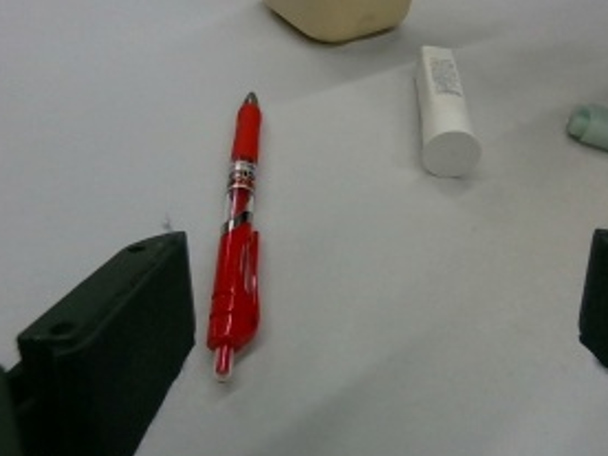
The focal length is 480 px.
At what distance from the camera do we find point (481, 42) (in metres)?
0.318

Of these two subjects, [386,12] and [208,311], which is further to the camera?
[386,12]

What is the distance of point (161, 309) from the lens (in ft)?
0.272

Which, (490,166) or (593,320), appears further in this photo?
(490,166)

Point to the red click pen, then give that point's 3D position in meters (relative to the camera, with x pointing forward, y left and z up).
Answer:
(239, 230), at (0.181, 0.024, -0.001)

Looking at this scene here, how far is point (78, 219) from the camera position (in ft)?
0.625

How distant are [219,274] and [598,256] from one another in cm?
11.9

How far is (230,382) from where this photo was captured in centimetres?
15.1

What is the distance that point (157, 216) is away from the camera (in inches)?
7.65

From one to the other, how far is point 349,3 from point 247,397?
0.727 ft

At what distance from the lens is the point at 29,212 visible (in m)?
0.191

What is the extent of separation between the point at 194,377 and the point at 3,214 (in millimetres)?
102

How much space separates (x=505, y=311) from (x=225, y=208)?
0.116m

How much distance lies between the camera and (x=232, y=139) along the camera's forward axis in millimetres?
229

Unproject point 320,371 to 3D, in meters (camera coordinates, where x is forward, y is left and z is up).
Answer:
(0.155, -0.006, -0.046)

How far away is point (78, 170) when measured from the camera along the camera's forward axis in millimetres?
209

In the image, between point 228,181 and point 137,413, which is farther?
point 228,181

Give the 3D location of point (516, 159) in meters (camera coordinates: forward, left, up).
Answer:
(0.235, -0.109, 0.035)
